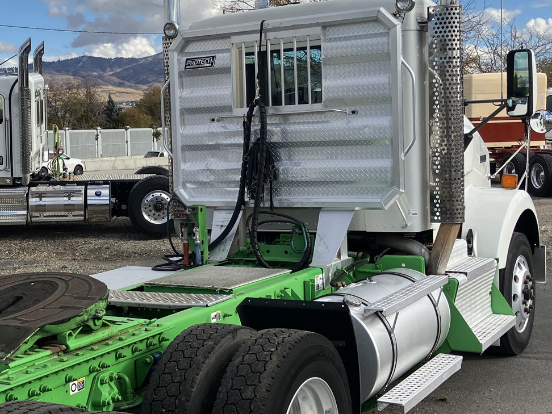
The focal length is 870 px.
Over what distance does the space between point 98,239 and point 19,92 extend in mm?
3040

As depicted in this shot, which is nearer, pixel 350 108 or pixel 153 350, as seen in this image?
pixel 153 350

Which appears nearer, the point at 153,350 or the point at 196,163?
the point at 153,350

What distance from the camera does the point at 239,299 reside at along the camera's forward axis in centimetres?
473

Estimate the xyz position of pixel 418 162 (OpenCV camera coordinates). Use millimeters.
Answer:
(969, -308, 6159)

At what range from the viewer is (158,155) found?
9.13 meters

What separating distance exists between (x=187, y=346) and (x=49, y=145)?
14.4 metres

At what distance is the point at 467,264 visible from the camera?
6792 millimetres

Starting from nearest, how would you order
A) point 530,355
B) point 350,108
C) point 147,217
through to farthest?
1. point 350,108
2. point 530,355
3. point 147,217

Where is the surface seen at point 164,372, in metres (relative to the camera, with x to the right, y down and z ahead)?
(-0.47, 0.70, 3.64)

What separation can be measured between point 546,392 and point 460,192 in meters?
1.58

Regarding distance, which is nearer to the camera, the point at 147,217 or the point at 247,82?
the point at 247,82

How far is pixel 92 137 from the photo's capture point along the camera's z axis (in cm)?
4074

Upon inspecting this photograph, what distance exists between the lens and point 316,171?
6389 millimetres

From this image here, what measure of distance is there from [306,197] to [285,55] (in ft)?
3.45

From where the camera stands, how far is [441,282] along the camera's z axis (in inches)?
242

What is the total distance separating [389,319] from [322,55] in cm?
210

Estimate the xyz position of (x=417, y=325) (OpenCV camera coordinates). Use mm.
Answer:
(855, 729, 5495)

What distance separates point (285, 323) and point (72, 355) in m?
1.39

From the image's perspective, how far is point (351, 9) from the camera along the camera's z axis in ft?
20.3

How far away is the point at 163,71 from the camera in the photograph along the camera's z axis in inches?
276

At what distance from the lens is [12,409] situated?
2.86m

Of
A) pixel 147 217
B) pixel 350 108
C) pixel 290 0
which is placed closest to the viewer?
pixel 350 108
